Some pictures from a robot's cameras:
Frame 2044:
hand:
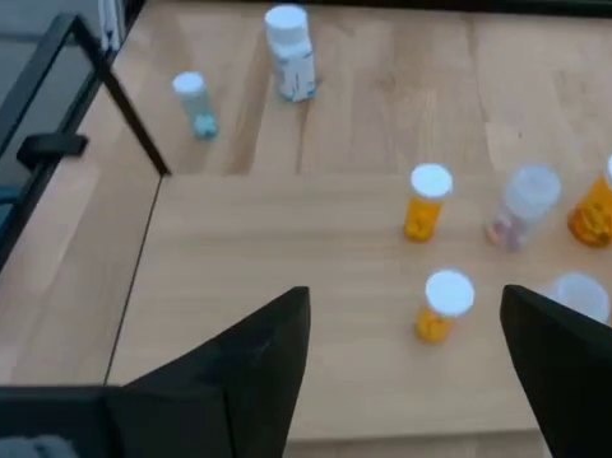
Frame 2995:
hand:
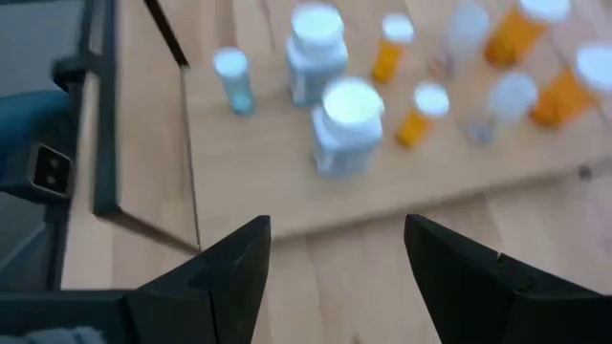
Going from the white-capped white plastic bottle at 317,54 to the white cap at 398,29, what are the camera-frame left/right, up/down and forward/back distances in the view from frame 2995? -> 7.0cm right / 3.1cm up / 2.3cm forward
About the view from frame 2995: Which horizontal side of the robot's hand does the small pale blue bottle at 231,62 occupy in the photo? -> left
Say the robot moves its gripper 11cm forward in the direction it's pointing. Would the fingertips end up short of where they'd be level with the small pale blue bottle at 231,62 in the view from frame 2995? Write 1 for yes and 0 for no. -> 1
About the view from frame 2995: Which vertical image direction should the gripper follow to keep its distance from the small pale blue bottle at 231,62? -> down
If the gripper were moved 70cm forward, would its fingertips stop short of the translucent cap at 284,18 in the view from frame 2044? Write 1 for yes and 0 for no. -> 0
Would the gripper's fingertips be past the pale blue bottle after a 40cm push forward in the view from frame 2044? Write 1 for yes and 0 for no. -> 1
